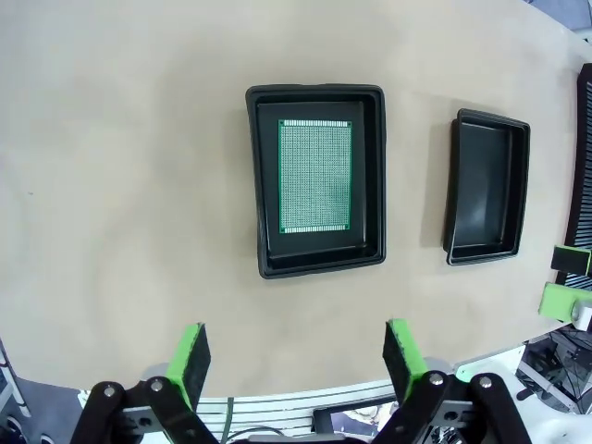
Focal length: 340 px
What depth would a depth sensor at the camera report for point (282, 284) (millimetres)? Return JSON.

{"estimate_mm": 376}

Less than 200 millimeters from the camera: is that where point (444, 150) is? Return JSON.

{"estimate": false}

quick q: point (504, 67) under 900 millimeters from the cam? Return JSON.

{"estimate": true}

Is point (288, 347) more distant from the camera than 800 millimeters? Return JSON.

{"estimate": false}

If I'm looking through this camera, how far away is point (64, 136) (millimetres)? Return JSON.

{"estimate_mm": 286}

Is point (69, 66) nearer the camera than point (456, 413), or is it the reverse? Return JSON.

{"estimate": "point (456, 413)"}

